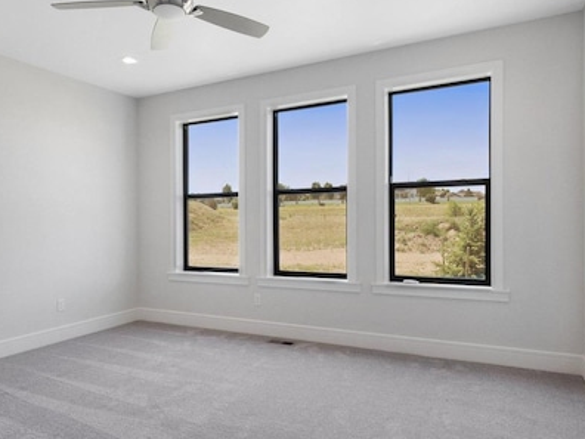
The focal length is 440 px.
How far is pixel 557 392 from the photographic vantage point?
308 cm

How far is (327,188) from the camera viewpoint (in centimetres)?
451

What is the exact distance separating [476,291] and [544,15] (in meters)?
2.19

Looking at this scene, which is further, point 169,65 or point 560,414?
point 169,65

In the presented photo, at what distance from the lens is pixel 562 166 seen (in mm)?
3557

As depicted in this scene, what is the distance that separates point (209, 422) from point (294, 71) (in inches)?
134

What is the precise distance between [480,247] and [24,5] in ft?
13.2

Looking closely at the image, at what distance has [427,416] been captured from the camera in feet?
8.86

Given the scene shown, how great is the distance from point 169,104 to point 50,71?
1309 mm

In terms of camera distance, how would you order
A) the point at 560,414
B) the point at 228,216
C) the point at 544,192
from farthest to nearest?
the point at 228,216 > the point at 544,192 > the point at 560,414

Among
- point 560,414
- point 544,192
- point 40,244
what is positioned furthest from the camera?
point 40,244

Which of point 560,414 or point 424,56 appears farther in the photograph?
point 424,56

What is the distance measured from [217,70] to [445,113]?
2.25m

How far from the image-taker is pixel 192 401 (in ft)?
9.38

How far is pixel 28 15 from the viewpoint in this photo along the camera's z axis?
127 inches

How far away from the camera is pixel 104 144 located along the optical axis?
500cm

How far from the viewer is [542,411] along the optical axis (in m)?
2.77

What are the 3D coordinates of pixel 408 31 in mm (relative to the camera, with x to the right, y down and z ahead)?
(937, -1532, 3790)

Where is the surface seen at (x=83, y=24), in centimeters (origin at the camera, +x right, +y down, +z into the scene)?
(-163, -151, 341)

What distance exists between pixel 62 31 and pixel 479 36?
11.1ft

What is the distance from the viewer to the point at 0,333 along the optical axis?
151 inches

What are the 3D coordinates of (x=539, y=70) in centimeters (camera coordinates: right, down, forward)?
(191, -115, 364)
